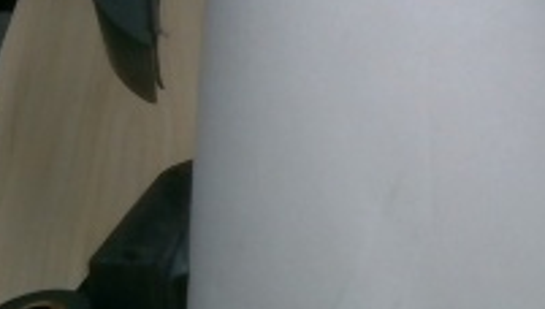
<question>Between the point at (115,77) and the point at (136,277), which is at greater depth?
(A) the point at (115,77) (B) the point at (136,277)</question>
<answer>A</answer>
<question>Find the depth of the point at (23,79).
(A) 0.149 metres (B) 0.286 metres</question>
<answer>B</answer>
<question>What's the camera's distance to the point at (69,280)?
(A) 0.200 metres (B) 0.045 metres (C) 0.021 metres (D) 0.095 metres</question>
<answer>A</answer>
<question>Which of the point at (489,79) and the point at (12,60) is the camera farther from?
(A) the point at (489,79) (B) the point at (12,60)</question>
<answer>B</answer>
